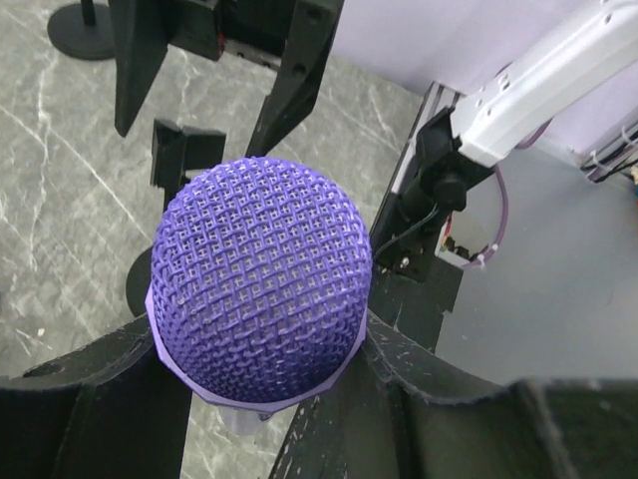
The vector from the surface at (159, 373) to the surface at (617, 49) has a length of 39.9cm.
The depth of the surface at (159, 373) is 9.0cm.
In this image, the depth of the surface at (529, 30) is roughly 64.5cm.
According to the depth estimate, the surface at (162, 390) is 9.2cm from the camera.
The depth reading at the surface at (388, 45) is 72.7cm.
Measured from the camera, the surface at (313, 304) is 8.3cm away.
